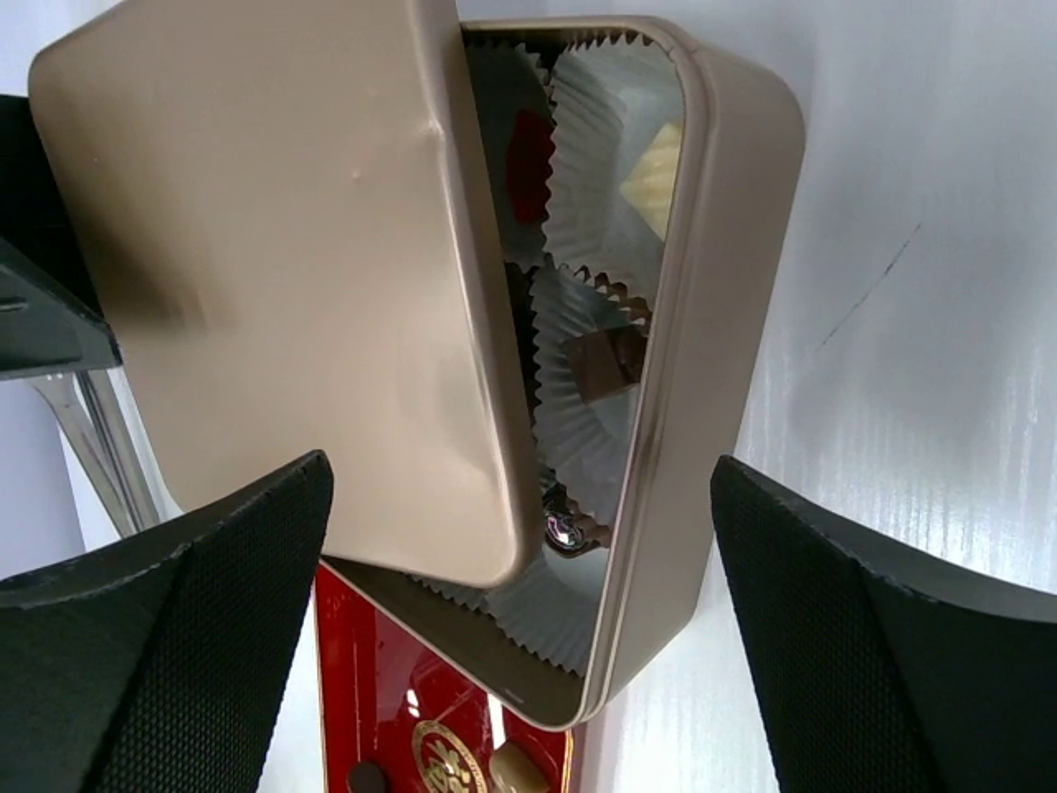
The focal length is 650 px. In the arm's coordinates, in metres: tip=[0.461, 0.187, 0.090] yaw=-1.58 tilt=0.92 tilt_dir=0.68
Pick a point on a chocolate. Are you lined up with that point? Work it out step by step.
Chocolate: at (603, 359)
Spot straight below the gripper: (669, 417)
Offset right in the picture ≈ -0.012 m
Offset up in the picture ≈ 0.019 m
Picture right, in the arm's axes = (cos(yaw), sin(yaw)) = (cos(-1.58), sin(-1.58)) = (-0.009, -1.000)
Picture up, in the arm's axes = (-sin(yaw), cos(yaw)) = (1.000, -0.009)
Move = offset right · picture right + offset up · picture up = -0.012 · (-0.009, -1.000) + 0.019 · (1.000, -0.009) = (0.019, 0.012) m
New position = tip + move = (0.461, 0.187) + (0.019, 0.012) = (0.480, 0.199) m
Length of the move = √(0.019² + 0.012²) = 0.022 m
Lined up (within 0.02 m)? 0.022 ≥ 0.02, so no
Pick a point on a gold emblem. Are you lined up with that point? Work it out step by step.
Gold emblem: at (450, 769)
Spot straight below the gripper: (669, 417)
Offset right in the picture ≈ -0.114 m
Offset up in the picture ≈ -0.203 m
Picture right, in the arm's axes = (cos(yaw), sin(yaw)) = (cos(-1.58), sin(-1.58)) = (-0.009, -1.000)
Picture up, in the arm's axes = (-sin(yaw), cos(yaw)) = (1.000, -0.009)
Move = offset right · picture right + offset up · picture up = -0.114 · (-0.009, -1.000) + (-0.203) · (1.000, -0.009) = (-0.202, 0.116) m
New position = tip + move = (0.461, 0.187) + (-0.202, 0.116) = (0.259, 0.303) m
Length of the move = √((-0.202)² + 0.116²) = 0.233 m
Lined up (within 0.02 m)? 0.233 ≥ 0.02, so no
